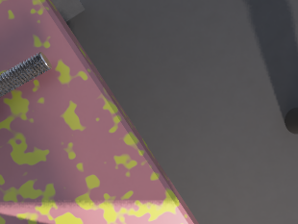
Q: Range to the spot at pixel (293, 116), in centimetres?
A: 89.1 centimetres
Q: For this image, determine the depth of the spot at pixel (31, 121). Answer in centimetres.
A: 14.2 centimetres
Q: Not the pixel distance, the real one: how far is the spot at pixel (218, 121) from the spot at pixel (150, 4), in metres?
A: 0.434 metres
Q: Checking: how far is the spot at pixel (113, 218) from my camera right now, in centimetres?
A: 13.6 centimetres
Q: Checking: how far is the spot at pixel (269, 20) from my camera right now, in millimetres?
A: 992 millimetres
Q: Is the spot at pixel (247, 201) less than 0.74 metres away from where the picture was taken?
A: no
